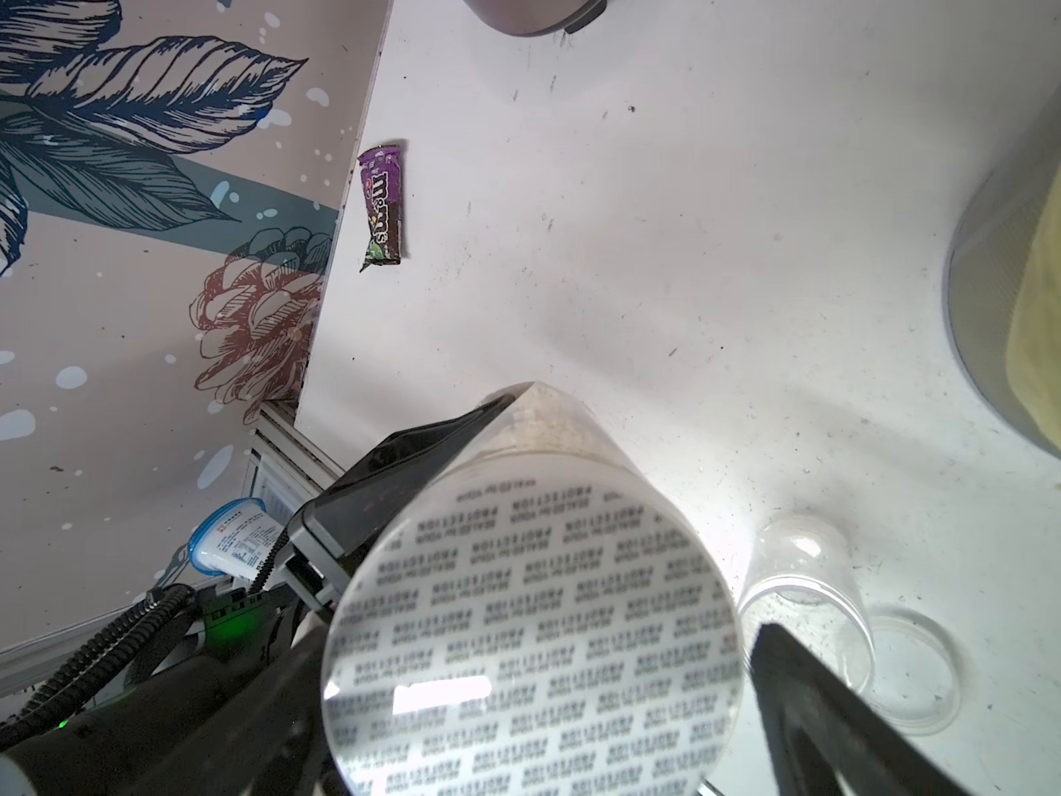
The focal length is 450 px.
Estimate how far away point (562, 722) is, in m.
0.089
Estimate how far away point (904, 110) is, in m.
0.289
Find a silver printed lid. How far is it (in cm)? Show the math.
Pixel: (532, 661)
Endpoints: (331, 625), (736, 625)
Size in pixels = 736 - 331 = 405 px
Actual size: about 7.8 cm
Depth = focal length * actual size / size in pixels = 450 * 7.8 / 405 = 8.7 cm
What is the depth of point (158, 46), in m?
0.415
